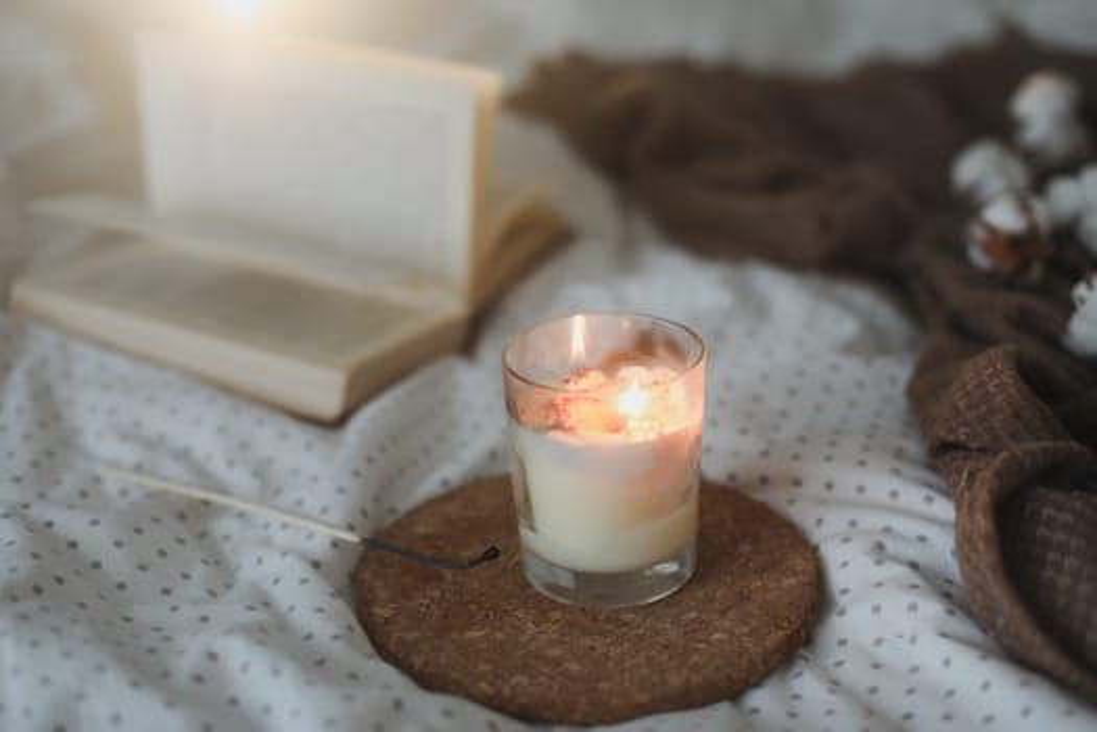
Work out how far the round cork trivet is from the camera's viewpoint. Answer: 713 millimetres.
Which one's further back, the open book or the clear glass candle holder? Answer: The open book.
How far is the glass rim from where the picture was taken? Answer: 772 millimetres.
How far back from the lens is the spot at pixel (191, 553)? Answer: 770 millimetres.
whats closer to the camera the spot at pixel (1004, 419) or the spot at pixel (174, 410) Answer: The spot at pixel (1004, 419).
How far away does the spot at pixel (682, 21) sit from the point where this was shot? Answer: 1276 millimetres.
